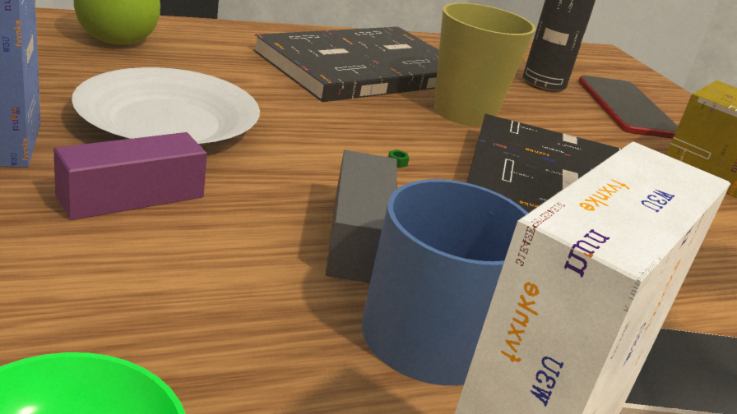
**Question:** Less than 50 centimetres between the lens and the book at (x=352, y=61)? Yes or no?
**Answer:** No.

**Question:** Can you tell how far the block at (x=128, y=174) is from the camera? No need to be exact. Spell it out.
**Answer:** Fifty centimetres.

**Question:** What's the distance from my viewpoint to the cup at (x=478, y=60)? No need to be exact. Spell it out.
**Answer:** Seventy centimetres.

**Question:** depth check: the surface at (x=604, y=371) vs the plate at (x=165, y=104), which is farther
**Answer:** The plate at (x=165, y=104).

